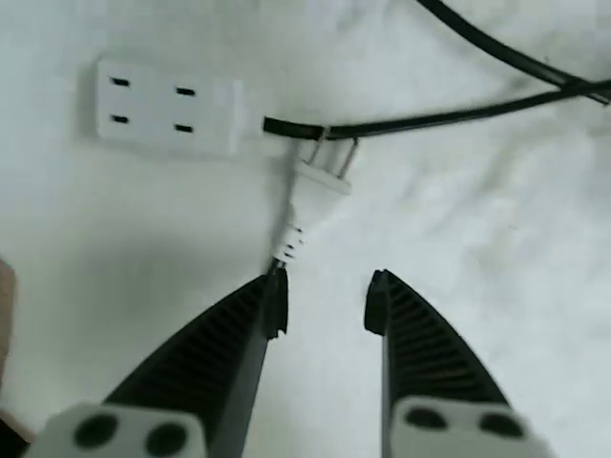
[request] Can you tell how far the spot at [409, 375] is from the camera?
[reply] The camera is 0.089 meters from the spot at [409, 375].
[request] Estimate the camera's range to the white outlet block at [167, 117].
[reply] About 0.164 meters.
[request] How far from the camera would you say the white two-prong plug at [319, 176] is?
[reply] Its depth is about 0.168 meters.
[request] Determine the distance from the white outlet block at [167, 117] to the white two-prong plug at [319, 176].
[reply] It comes to 0.062 meters.
